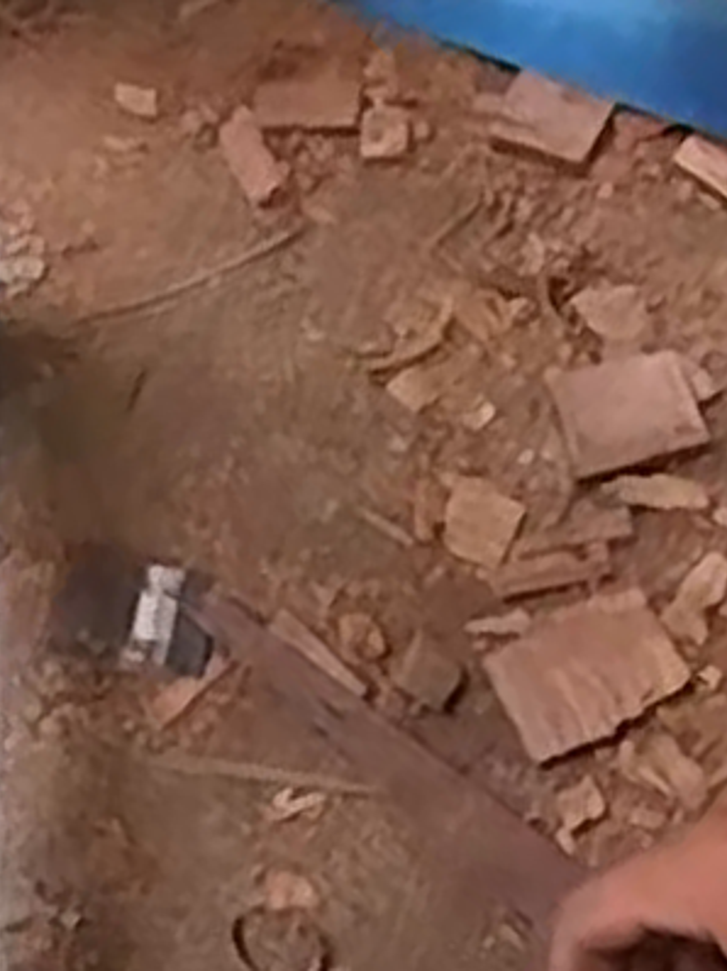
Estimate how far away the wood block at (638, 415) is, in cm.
60.8
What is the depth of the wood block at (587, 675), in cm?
57.9
